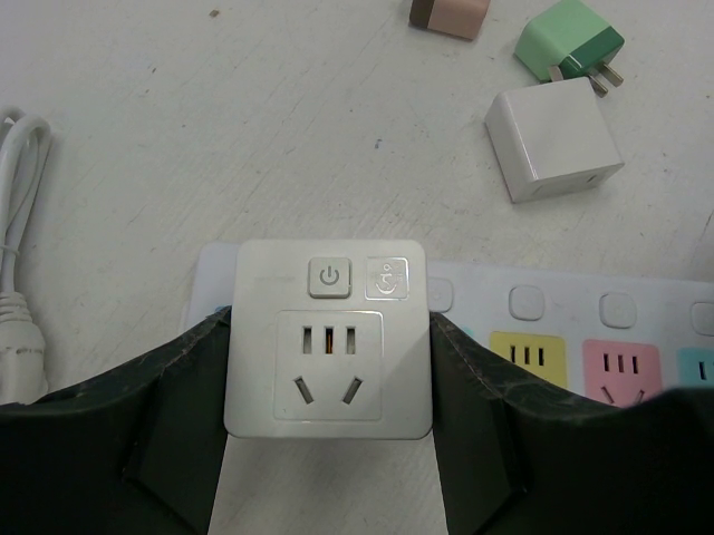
### Is a rightward move in the image the correct choice for getting from the white cube socket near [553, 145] to the white plug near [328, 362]?
no

### If a cloth is pulled across the picture starting from the left edge, which gets covered first: the white cube socket or the white plug?
the white plug

### Suppose the lens is sharp at the distance of the white plug. Is the white cube socket blurry from being in front of the focus or behind the focus?
behind the focus

### Suppose a depth sensor read the power strip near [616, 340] as exactly as far away as the white plug, and the reading for the white plug was accurate. Was the reading for the power strip too low or too high?
too low

### If this photo were printed mirror-reversed across a two-page spread, which page would the power strip be on, left or right?
left

### Is the power strip closer to the right or left edge of the photo?
right

